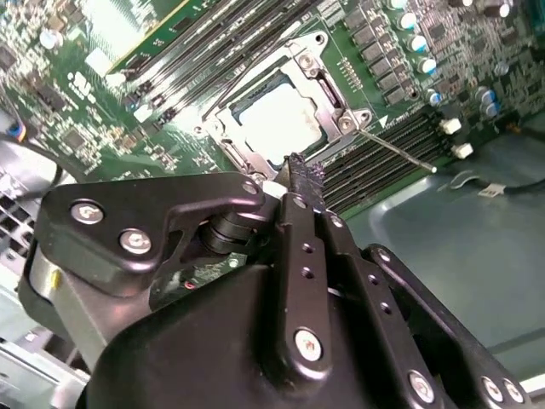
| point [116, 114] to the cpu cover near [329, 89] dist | 138 mm |
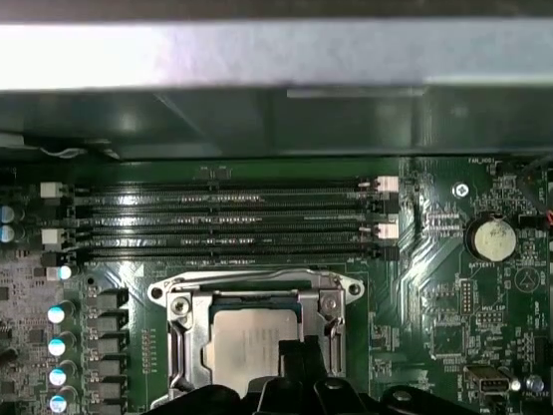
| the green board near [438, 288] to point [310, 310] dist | 64 mm |
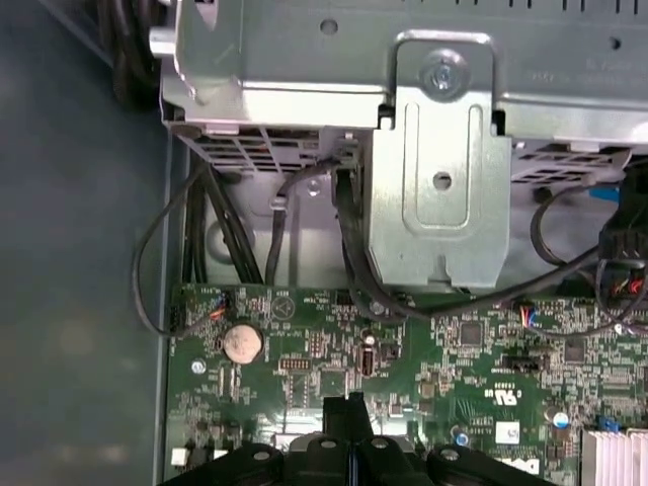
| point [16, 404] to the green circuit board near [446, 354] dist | 187 mm |
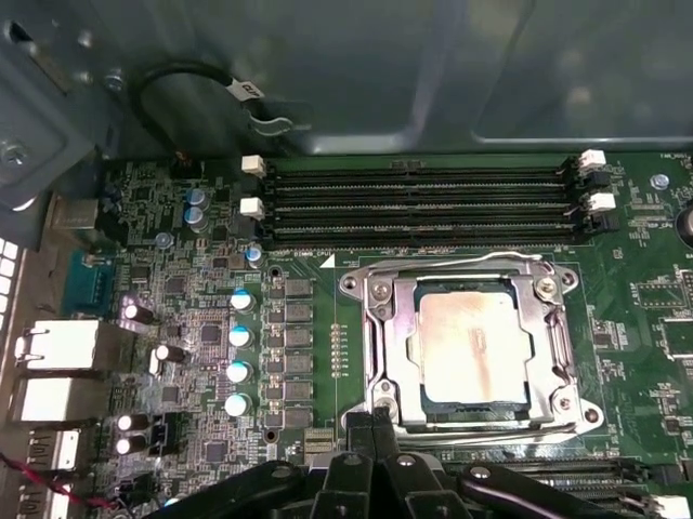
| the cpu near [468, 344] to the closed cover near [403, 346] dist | 25 mm |
